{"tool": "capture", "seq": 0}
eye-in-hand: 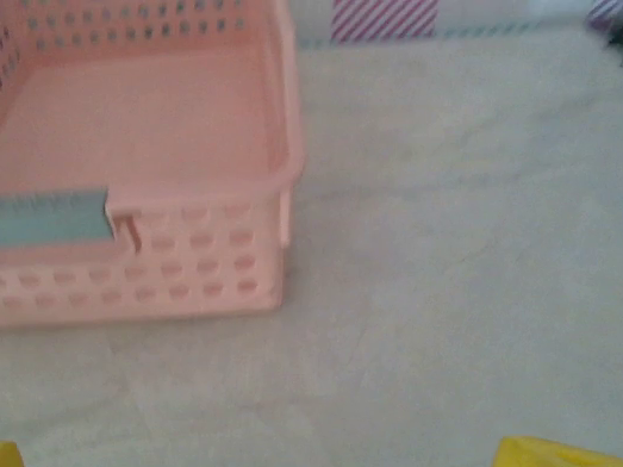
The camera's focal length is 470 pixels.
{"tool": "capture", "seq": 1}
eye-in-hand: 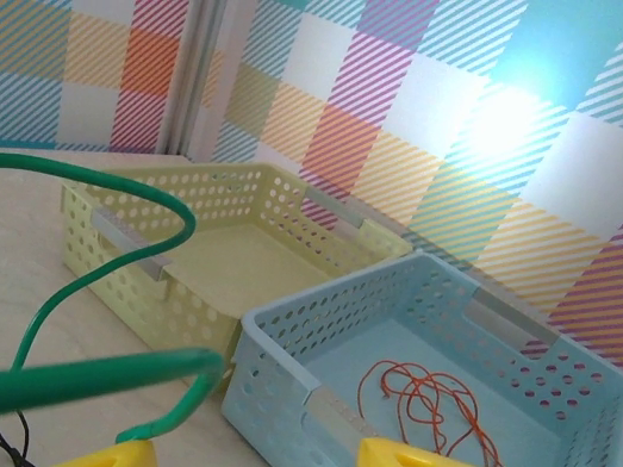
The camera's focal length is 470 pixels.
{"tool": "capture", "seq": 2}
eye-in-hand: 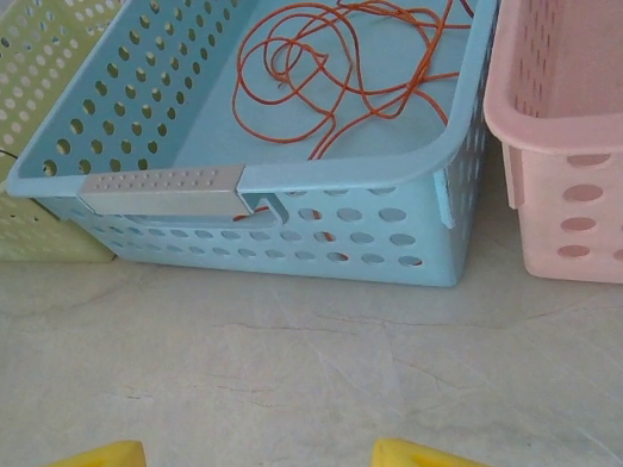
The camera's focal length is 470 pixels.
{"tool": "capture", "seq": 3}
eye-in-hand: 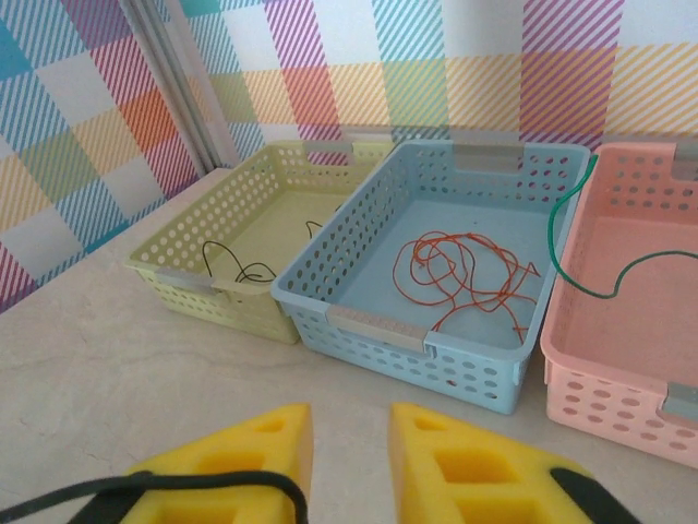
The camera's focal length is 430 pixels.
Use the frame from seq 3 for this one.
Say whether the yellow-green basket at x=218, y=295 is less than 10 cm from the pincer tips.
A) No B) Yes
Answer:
A
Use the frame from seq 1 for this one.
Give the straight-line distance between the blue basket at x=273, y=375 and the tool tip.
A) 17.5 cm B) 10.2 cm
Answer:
A
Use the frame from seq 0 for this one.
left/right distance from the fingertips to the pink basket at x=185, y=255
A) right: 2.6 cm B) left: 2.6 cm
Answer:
B
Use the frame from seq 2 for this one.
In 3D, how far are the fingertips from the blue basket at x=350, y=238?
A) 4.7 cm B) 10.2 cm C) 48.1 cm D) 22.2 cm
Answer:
B
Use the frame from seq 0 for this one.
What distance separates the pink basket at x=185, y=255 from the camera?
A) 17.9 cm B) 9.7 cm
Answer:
A
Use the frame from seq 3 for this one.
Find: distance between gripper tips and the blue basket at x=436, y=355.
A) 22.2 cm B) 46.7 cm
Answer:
A
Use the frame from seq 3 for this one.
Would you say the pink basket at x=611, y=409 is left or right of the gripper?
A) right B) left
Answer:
A
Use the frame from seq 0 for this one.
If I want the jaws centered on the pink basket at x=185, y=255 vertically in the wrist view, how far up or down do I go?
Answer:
Up: 0.5 cm
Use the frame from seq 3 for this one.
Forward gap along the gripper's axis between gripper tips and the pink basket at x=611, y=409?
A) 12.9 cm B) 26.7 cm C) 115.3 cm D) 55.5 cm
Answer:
A
